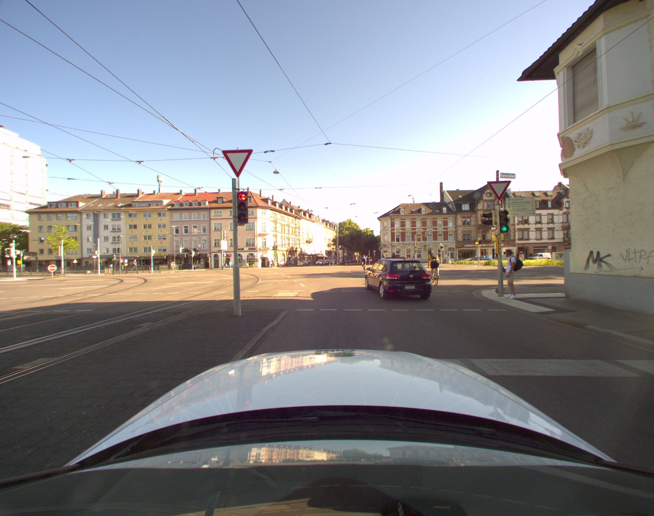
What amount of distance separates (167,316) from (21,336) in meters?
2.37

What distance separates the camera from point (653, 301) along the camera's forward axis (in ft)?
18.2

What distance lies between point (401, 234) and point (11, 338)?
57.9 metres

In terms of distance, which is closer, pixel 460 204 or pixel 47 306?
pixel 47 306

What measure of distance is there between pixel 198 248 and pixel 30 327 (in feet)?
192

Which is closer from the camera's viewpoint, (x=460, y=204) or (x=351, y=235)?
(x=460, y=204)

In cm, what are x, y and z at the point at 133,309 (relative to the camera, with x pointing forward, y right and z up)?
(730, -591, -156)

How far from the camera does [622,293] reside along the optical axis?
6141 millimetres

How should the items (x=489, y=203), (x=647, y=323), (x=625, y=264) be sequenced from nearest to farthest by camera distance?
(x=647, y=323)
(x=625, y=264)
(x=489, y=203)

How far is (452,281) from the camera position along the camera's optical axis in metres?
14.5

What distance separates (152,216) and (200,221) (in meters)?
11.7

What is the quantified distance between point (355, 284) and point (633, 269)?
9540 mm

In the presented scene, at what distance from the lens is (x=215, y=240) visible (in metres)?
58.5

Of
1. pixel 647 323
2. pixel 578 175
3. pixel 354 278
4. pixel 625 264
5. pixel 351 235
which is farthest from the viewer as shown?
pixel 351 235

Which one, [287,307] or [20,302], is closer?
[287,307]

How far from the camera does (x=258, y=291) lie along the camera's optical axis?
35.6 ft

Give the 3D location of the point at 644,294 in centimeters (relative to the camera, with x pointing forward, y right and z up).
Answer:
(572, 731, -88)

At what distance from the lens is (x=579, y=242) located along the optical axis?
7299mm

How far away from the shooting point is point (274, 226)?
62.4m

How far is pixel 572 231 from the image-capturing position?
7.49 metres

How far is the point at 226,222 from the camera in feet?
191

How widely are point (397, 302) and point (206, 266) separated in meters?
60.2

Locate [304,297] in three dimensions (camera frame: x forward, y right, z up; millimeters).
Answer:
(9012, -993, -1490)
